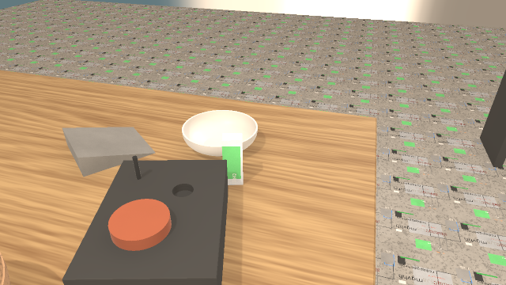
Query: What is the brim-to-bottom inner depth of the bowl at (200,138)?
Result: 3 cm
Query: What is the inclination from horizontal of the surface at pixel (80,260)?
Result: 0 degrees
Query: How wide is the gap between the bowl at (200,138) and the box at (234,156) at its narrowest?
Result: 2 cm
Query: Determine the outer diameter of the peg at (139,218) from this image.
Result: 5 cm
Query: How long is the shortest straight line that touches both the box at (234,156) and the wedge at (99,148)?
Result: 11 cm
